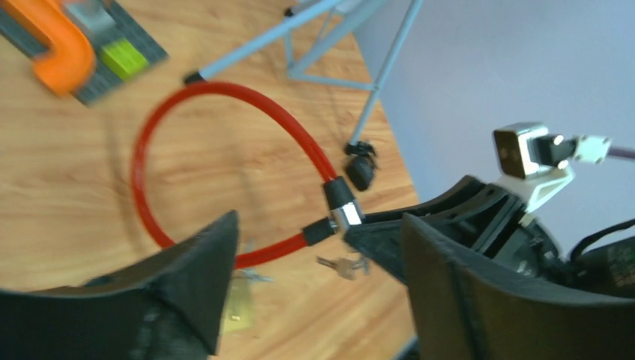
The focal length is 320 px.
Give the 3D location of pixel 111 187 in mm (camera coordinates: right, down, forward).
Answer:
(-220, 5, 333)

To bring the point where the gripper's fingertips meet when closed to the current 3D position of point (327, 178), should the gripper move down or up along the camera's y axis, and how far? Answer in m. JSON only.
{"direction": "up", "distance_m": 0.021}

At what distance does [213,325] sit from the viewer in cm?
10.9

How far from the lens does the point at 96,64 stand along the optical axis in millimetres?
349

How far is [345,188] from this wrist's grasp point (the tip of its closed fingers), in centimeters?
10.9

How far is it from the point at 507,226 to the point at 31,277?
382 mm

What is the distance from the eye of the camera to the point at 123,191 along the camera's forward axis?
340mm

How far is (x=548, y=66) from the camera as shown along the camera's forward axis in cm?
61.0

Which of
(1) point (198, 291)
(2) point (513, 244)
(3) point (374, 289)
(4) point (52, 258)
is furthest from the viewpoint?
(3) point (374, 289)

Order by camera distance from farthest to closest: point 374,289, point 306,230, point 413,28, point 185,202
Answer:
1. point 413,28
2. point 374,289
3. point 185,202
4. point 306,230

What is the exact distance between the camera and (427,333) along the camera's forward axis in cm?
11.0

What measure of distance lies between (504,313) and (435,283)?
0.038m

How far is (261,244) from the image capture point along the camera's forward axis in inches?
17.08

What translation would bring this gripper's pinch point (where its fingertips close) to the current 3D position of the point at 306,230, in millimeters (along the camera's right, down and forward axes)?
(-12, 21, 113)

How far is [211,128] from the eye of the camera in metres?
0.440

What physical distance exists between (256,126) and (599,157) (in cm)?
40.6

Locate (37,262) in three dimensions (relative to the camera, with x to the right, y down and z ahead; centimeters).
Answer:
(-24.6, 6.8, 27.6)

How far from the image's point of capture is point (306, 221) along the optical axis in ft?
1.644

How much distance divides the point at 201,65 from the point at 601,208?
0.733 metres

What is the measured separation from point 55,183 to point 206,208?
0.486 ft

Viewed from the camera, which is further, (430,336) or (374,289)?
(374,289)

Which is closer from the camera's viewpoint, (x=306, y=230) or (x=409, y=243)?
(x=409, y=243)

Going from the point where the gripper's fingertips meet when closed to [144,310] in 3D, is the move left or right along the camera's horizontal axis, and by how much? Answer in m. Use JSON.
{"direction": "left", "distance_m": 0.036}

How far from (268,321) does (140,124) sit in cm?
28.2

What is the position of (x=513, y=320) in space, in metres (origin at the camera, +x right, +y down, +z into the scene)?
(0.037, 0.027, 0.062)

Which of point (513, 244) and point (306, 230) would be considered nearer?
point (513, 244)

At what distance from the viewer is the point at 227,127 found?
457mm
